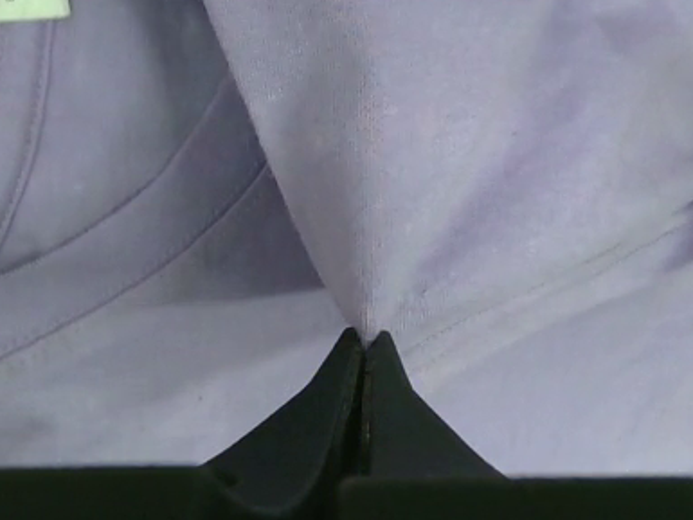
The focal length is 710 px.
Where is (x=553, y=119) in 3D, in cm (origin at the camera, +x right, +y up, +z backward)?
(5.5, 3.7, -18.2)

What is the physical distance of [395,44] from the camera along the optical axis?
154 millimetres

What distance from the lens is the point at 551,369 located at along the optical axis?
0.248 metres

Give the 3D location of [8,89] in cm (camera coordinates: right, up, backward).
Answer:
(-7.3, 3.7, -15.7)

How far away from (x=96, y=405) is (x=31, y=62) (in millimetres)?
89

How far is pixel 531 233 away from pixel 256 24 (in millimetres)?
85

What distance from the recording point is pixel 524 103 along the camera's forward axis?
6.93 inches

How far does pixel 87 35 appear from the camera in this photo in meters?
0.157

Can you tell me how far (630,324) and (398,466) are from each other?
0.663 ft

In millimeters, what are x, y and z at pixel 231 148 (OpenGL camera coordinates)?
(-28, 28, -178)

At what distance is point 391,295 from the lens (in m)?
0.164

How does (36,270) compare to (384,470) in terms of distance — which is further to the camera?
(36,270)

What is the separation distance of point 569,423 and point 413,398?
0.181 meters

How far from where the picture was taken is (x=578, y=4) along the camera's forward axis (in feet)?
0.618

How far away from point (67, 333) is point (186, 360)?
0.103ft

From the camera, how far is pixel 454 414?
239 mm

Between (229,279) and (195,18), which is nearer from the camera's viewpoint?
(195,18)

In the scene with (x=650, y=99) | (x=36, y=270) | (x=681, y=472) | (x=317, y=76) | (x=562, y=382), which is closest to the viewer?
(x=317, y=76)

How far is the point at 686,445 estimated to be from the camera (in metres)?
0.295

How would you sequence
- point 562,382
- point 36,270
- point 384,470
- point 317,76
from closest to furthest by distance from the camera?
point 384,470, point 317,76, point 36,270, point 562,382

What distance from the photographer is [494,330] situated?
0.711 ft

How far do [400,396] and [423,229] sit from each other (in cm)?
6.8

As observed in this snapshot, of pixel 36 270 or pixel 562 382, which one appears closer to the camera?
pixel 36 270
